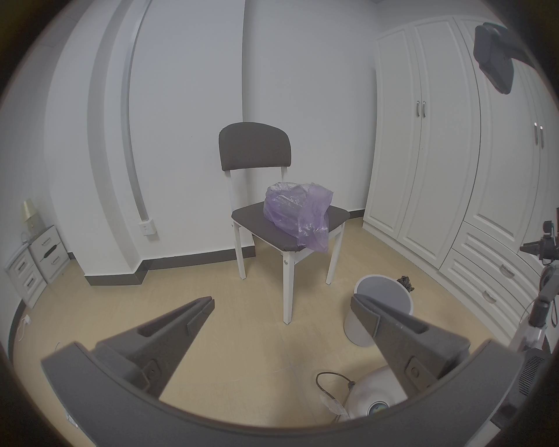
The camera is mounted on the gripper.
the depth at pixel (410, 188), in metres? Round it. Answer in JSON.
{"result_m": 0.83}
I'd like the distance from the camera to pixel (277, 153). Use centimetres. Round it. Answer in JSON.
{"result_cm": 70}
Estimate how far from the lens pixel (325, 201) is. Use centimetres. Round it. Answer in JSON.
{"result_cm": 55}
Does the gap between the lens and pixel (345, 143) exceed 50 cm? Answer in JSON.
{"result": true}
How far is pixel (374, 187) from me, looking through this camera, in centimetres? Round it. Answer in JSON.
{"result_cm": 116}
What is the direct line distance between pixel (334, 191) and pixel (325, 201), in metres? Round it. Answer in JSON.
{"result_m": 0.89}
